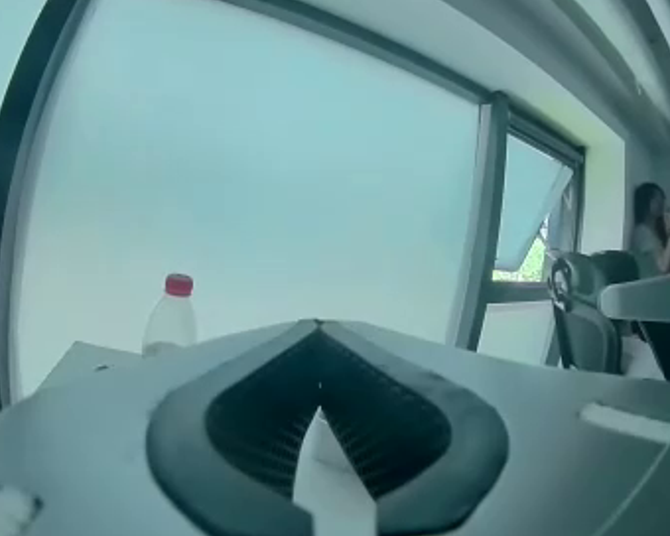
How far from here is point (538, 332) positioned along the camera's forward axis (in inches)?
69.35

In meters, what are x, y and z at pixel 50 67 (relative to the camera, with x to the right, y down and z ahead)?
(-0.769, -0.470, 0.470)

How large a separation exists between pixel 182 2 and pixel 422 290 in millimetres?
1358

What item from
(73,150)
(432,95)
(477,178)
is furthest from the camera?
(477,178)

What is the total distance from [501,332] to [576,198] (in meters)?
1.01

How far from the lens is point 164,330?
320 mm

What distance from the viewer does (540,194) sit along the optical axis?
1576 mm

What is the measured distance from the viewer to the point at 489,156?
1175 mm

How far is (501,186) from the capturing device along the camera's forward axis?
47.14 inches

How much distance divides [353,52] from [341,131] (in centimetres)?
30.9

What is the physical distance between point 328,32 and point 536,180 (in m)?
1.47

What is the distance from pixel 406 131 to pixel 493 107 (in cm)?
50.7

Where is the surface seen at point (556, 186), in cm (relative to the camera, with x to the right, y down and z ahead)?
(143.4, -43.9, 163.1)

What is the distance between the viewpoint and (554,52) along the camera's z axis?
85.0 centimetres

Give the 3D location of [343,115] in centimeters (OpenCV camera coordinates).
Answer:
(3.4, -51.1, 91.1)

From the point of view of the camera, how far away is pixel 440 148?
3.638 ft

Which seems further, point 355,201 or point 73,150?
point 355,201

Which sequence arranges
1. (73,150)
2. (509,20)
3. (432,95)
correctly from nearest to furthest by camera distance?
1. (73,150)
2. (509,20)
3. (432,95)

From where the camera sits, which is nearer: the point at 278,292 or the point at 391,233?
the point at 278,292

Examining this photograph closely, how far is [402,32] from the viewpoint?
0.79 m

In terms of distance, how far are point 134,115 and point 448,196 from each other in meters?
1.17

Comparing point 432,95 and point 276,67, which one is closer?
point 276,67

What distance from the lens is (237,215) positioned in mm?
854
